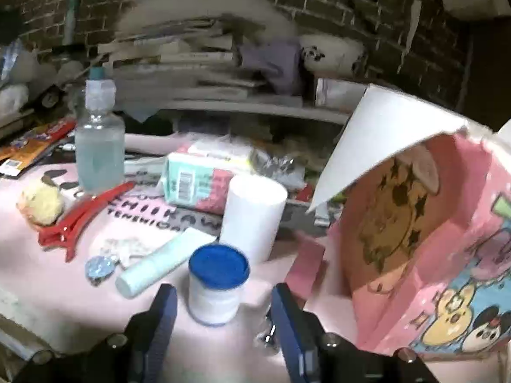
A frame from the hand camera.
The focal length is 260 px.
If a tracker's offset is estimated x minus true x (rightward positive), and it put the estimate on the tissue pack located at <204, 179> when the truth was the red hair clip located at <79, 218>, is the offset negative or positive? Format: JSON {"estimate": "positive"}
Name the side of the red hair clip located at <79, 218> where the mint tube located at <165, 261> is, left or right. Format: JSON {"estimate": "right"}
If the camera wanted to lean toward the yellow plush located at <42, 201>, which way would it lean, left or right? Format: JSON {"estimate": "left"}
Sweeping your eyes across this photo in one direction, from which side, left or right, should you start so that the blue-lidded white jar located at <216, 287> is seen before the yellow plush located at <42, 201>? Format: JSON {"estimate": "right"}
